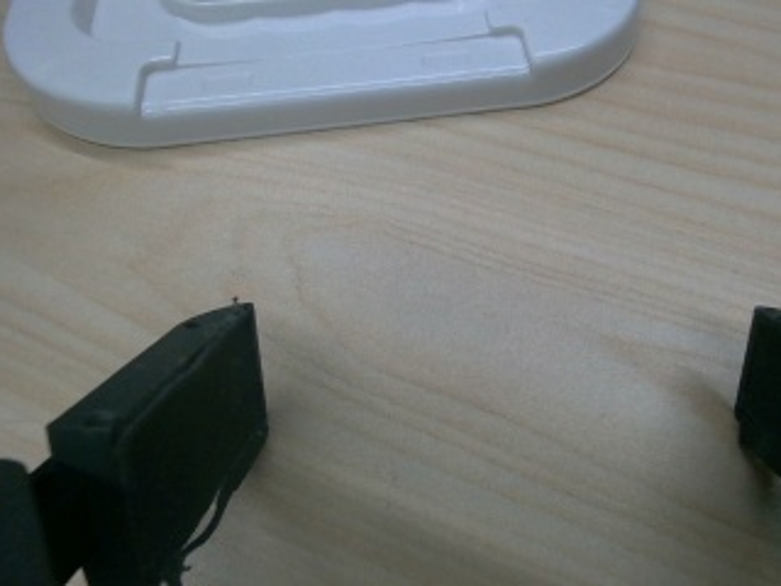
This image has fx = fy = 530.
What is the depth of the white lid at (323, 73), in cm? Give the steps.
Actual span ≈ 14.4 cm
Endpoints: (18, 73), (608, 73)
Span in pixels = 608 - 18 = 590 px
Distance = focal length × actual span / span in pixels = 530 × 14.4 / 590 = 12.9 cm
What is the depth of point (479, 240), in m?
0.117
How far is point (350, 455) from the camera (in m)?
0.095
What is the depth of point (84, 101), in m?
0.122
